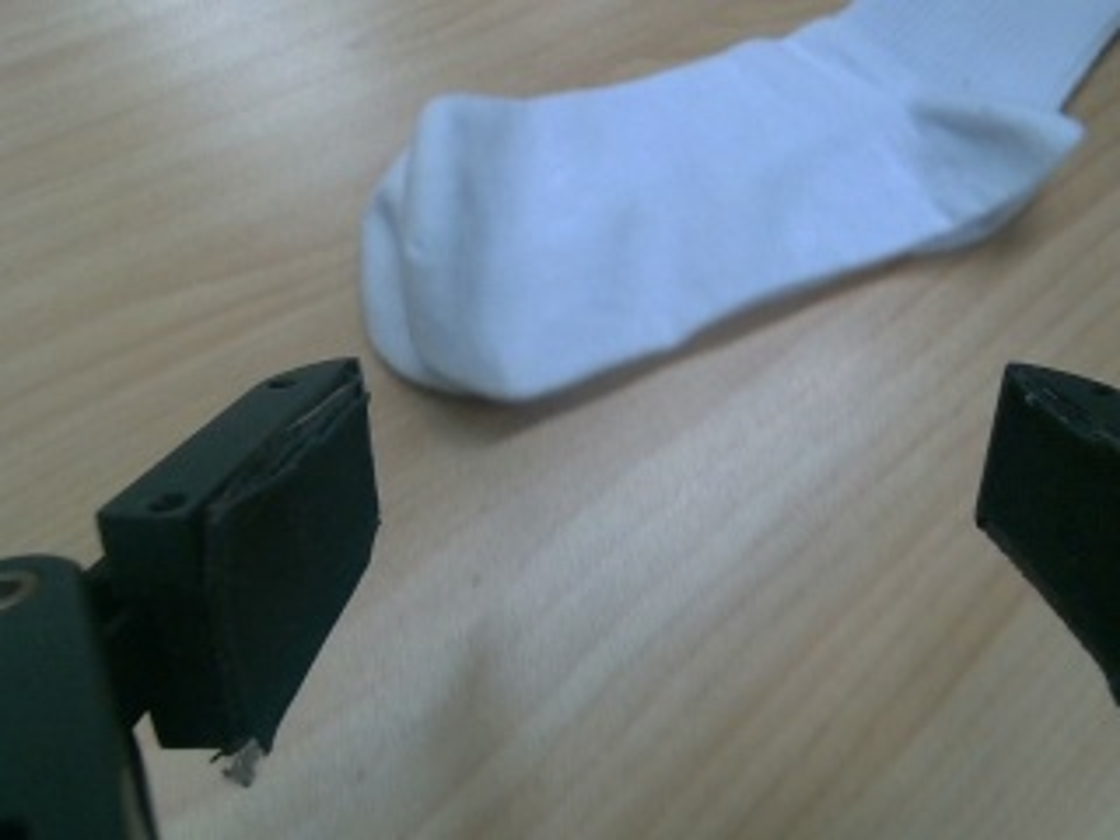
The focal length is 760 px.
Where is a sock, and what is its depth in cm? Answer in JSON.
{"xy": [596, 218], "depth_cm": 19.0}
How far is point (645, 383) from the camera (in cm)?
17.9
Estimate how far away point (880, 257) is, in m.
0.193
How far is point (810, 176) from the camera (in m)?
0.201
